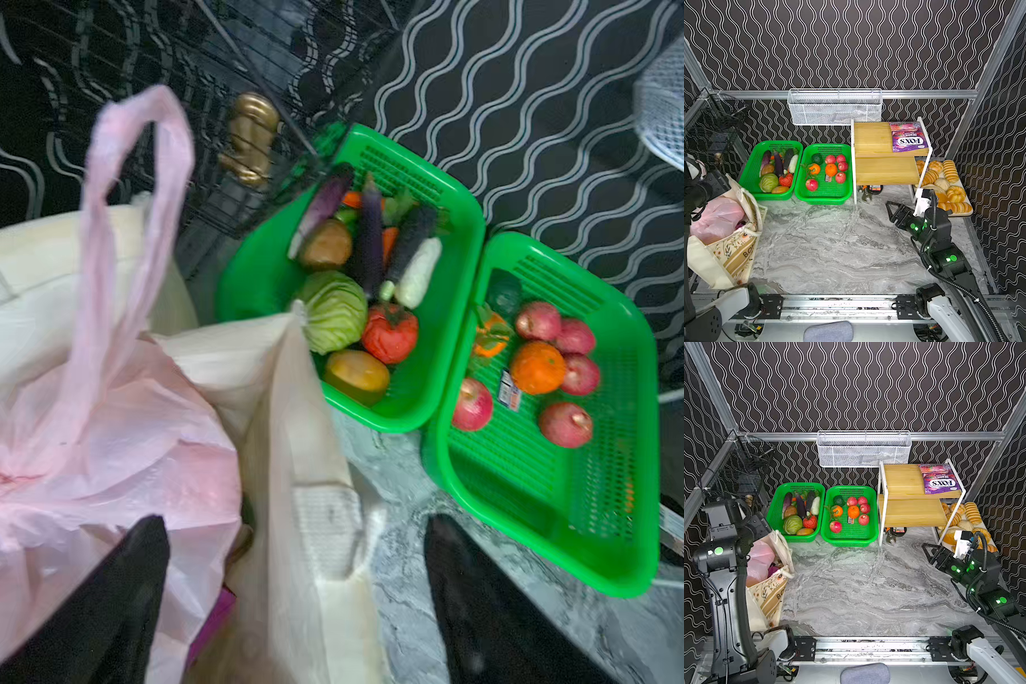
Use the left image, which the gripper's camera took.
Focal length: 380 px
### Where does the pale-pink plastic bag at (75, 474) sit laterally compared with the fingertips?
11.1 centimeters to the left

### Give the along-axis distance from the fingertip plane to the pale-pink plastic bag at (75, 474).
~8.0 centimeters

